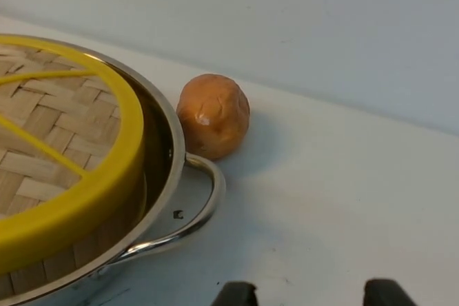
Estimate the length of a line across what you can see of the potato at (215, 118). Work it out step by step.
True size: about 7.1 cm
Opposite edges: (204, 75), (225, 156)
Apparent size = sqrt((225 - 204)^2 + (156 - 75)^2) = 84 px
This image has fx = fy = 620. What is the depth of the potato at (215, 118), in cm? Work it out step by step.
Depth = focal length * true size / apparent size = 620 * 7.1 / 84 = 52.4 cm
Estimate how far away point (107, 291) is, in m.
0.423
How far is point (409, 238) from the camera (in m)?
0.499
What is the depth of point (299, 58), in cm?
61.0
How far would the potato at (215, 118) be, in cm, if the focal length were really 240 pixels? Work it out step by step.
Depth = focal length * true size / apparent size = 240 * 7.1 / 84 = 20.3 cm
